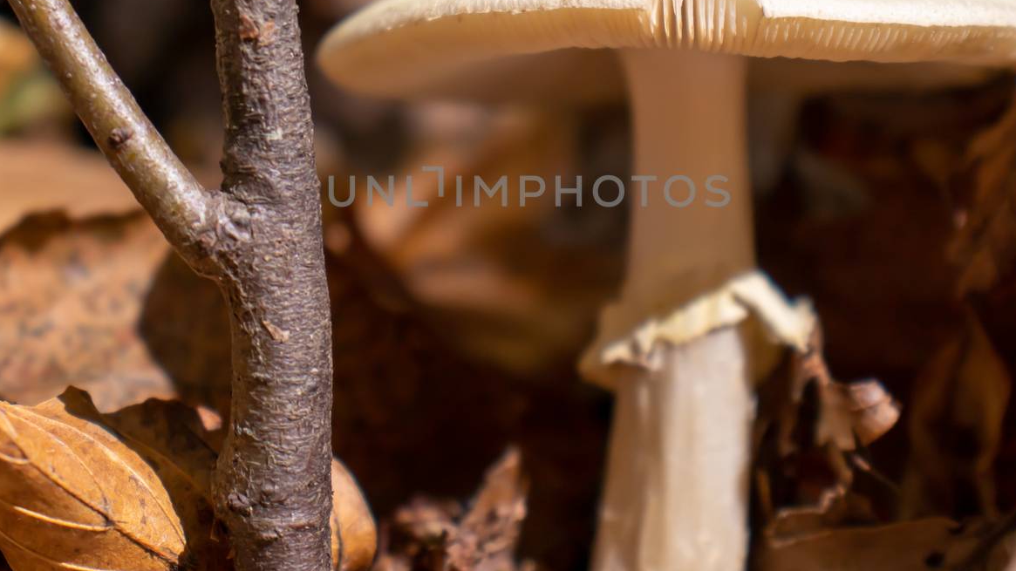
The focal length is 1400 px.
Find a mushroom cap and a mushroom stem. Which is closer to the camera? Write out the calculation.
Mushroom cap: pixel (686, 1), depth ≈ 12.6 cm
Mushroom stem: pixel (686, 173), depth ≈ 15.5 cm
Depths: 12.6 < 15.5
Closer to the camera: mushroom cap
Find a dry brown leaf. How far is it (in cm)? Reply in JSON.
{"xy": [63, 314], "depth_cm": 16.9}
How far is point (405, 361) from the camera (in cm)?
18.7
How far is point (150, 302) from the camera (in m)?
0.172
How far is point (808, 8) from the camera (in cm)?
12.1
